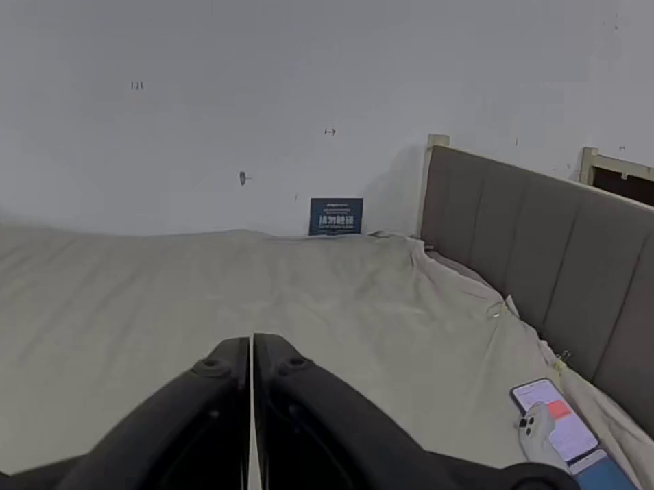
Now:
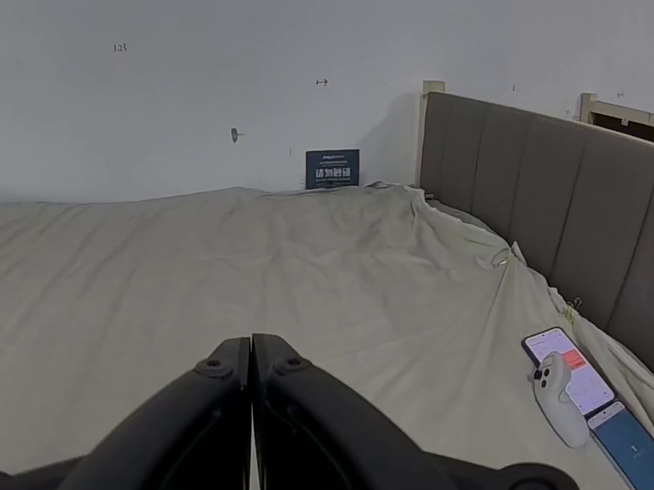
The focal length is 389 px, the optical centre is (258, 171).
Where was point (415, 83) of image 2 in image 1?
[420, 136]
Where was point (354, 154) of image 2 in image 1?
[358, 203]
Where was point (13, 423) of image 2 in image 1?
[19, 443]
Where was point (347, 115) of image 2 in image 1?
[353, 165]
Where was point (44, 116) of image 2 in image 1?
[58, 145]
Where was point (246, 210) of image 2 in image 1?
[250, 253]
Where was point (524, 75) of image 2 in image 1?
[526, 130]
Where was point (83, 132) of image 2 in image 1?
[95, 165]
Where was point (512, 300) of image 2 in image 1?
[502, 351]
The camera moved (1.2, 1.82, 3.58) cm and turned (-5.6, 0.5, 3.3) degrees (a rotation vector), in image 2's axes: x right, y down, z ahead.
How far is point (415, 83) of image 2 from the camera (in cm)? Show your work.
Same point in image 1: (420, 136)
Lens distortion: too large to triangulate
Depth ~ 118.8 cm
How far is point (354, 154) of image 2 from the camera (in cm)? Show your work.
Same point in image 1: (358, 203)
Lens distortion: small
With the camera's turn undone = (358, 203) rotated by (5.6, -0.5, -3.3) degrees = (355, 159)
Parallax in y = 159 - 154 = 5 px, too small to triangulate
Depth ~ 123.8 cm
